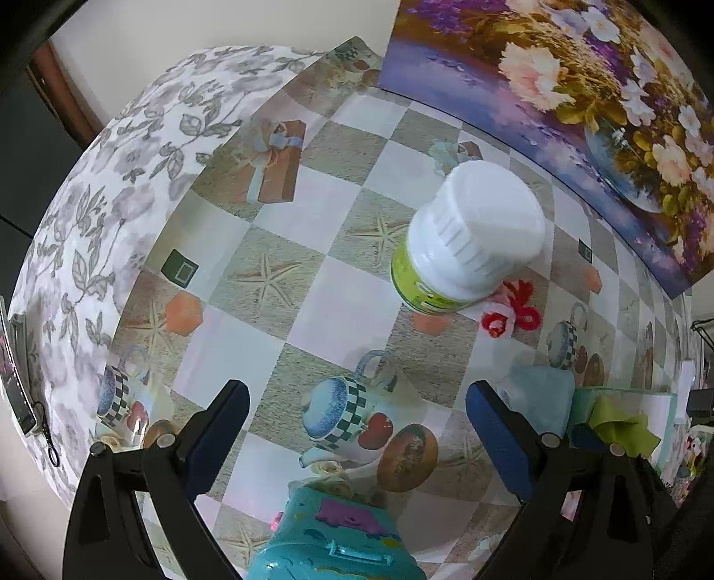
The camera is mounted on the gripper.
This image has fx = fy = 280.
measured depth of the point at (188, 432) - 7.0 cm.
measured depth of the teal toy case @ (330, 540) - 9.1 cm.
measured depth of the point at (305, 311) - 18.1 cm.
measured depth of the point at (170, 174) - 19.8 cm.
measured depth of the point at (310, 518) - 10.9 cm.
